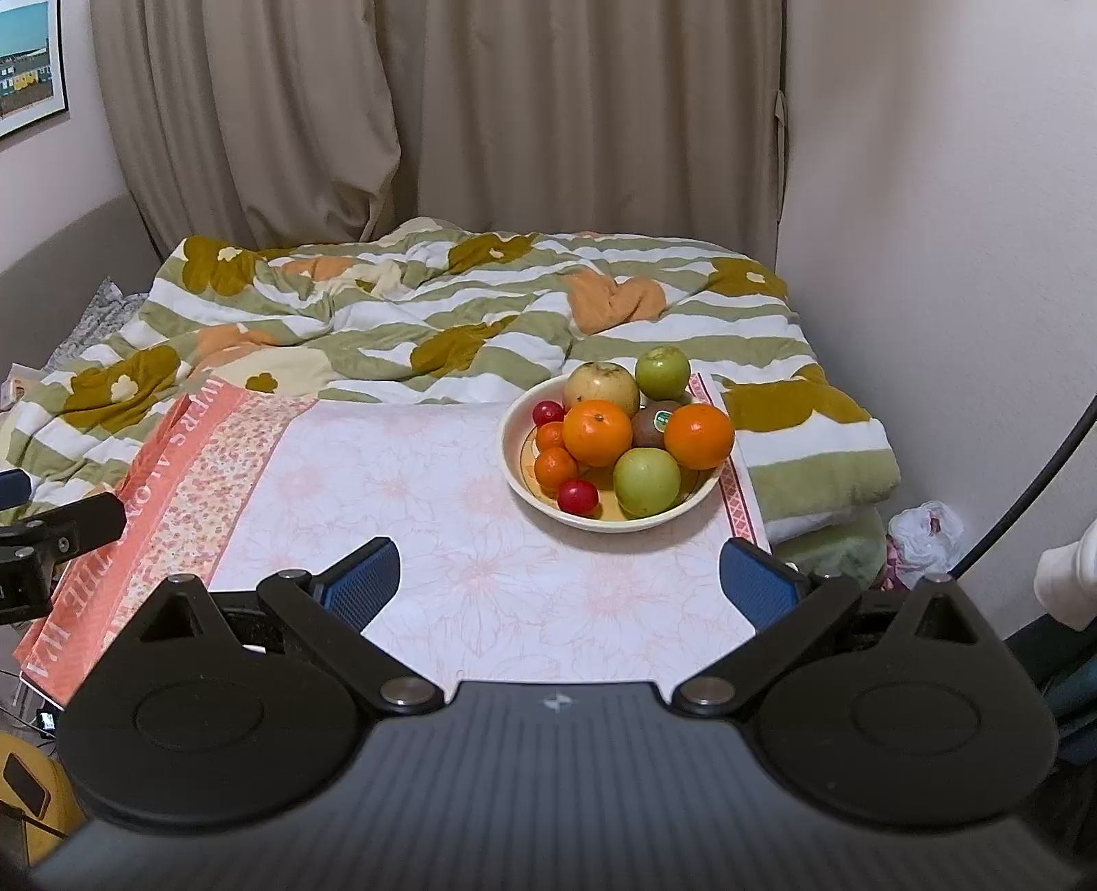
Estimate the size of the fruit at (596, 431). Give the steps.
Real span ≈ 5.6 cm
Opposite edges: (572, 455), (621, 407)
Span in pixels = √((621 - 572)² + (455 - 407)²) = 69 px
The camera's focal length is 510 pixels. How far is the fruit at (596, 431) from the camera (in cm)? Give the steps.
Distance from the camera = focal length · real span / span in pixels = 510 · 5.6 / 69 = 41.4 cm
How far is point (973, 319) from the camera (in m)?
0.577
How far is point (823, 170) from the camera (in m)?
0.986
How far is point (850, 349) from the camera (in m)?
0.990
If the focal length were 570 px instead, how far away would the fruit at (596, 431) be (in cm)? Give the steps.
Distance from the camera = focal length · real span / span in pixels = 570 · 5.6 / 69 = 46.3 cm
